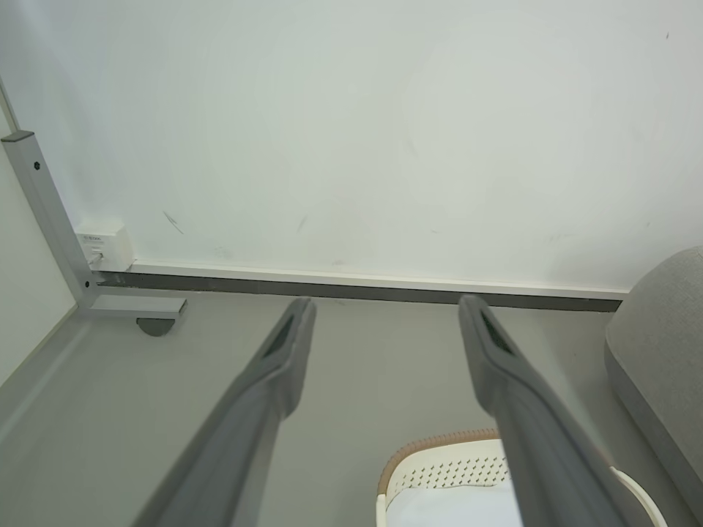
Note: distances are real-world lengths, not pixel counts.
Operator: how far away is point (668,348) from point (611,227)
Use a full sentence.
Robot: Taking depth into account, point (611,227) and point (668,348) are 0.346 m apart.
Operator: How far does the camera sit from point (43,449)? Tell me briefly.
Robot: The camera is separated from point (43,449) by 0.537 m.
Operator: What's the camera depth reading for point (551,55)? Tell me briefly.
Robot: Point (551,55) appears at a camera distance of 0.580 m.
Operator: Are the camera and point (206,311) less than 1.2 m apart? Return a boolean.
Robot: True
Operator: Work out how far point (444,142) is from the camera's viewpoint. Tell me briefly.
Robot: Point (444,142) sits 0.667 m from the camera.
